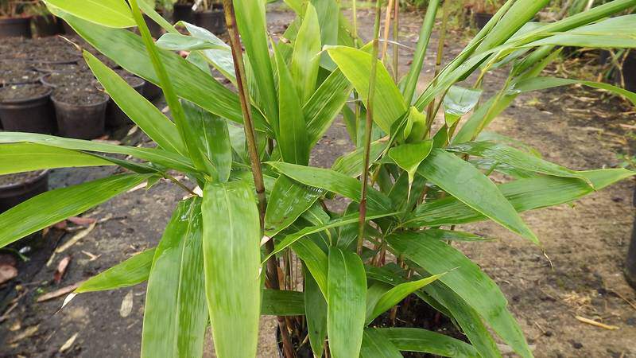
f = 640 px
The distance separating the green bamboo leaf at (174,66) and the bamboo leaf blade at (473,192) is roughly 409 millimeters.
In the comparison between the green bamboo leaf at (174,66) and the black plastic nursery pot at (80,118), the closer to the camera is the green bamboo leaf.
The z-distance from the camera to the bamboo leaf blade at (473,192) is 747 millimeters.
